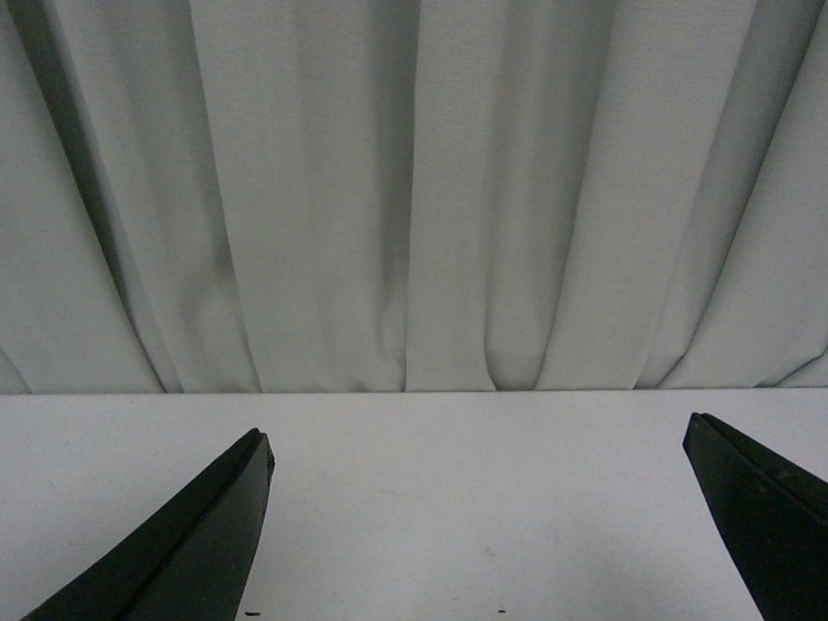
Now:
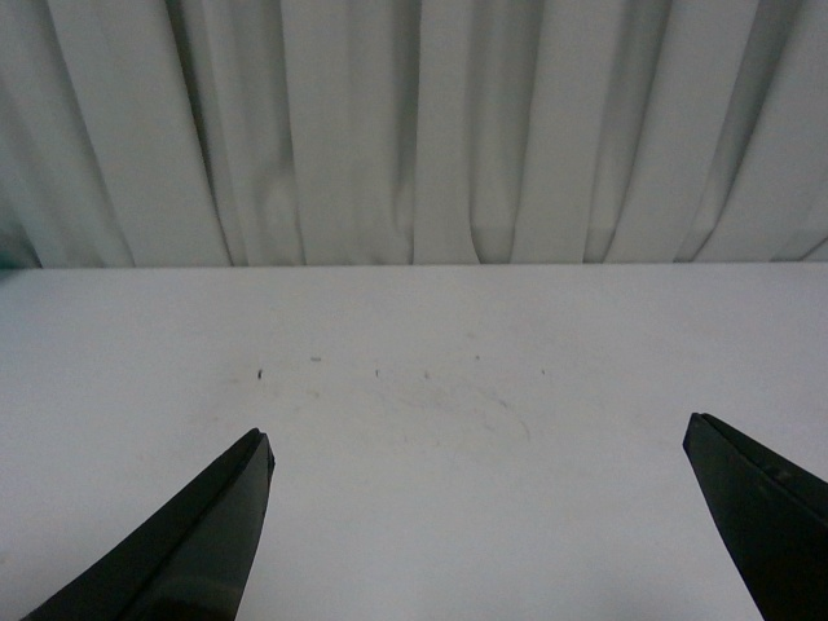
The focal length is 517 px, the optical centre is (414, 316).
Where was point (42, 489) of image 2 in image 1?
[43, 488]
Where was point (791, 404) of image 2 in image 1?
[789, 402]
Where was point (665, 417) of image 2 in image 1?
[664, 415]
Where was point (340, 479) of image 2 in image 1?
[340, 478]
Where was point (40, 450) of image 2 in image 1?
[41, 449]
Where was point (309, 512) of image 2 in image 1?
[309, 511]
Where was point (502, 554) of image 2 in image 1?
[501, 553]
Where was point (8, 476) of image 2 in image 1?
[9, 475]
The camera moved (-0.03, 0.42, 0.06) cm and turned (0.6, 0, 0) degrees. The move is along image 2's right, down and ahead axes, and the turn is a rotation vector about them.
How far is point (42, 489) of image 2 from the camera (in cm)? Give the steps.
Same point in image 1: (43, 488)
Lens distortion: small
With the camera's turn undone = (43, 488) rotated by (-0.6, 0, 0) degrees = (42, 494)
Disparity in y = 494 - 489 = 5 px, too small to triangulate
Depth by eye ≈ 40.5 cm
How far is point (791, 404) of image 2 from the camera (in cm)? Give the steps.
Same point in image 1: (789, 402)
Lens distortion: small
With the camera's turn undone = (789, 402) rotated by (-0.6, 0, 0) degrees = (790, 408)
Disparity in y = 408 - 404 = 4 px, too small to triangulate
Depth by eye ≈ 47.1 cm
